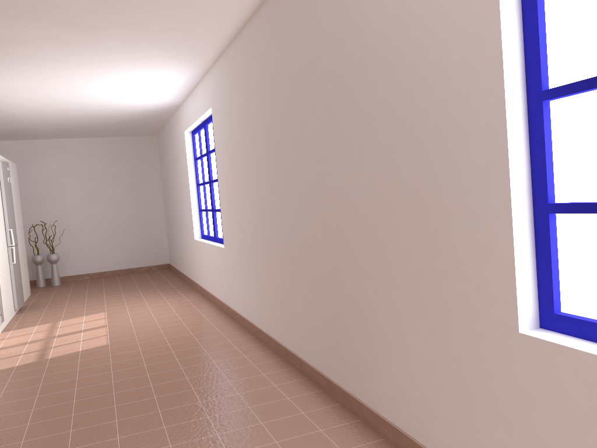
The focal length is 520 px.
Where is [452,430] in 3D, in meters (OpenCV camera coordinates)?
(0.59, 0.79, 1.98)

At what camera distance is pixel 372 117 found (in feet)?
7.56

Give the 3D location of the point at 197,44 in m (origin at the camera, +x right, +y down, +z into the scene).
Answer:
(-0.84, -1.49, 4.29)

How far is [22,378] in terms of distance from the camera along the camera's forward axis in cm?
385

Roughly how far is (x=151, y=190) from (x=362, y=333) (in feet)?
25.3

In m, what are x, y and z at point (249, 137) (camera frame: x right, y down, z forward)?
(-0.38, -0.68, 4.09)

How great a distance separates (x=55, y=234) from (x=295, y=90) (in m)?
7.00

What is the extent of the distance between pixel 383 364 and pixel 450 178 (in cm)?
103

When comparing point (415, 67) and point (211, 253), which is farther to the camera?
point (211, 253)

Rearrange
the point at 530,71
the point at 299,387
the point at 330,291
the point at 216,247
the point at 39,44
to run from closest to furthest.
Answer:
the point at 530,71 < the point at 330,291 < the point at 299,387 < the point at 39,44 < the point at 216,247

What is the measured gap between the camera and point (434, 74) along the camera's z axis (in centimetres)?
187

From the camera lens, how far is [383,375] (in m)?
2.44

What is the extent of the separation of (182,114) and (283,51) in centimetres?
388

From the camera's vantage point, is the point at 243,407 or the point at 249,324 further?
the point at 249,324

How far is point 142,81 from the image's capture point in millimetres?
5407

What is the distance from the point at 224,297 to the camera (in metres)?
5.55

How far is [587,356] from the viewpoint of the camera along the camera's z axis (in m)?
1.38

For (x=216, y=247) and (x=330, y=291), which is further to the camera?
(x=216, y=247)

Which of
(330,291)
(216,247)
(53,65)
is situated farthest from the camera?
(216,247)

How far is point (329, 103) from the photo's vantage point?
2698 millimetres

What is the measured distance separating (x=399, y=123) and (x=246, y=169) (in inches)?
90.5

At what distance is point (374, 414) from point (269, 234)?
1.68 m

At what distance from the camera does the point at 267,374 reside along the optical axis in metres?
3.50
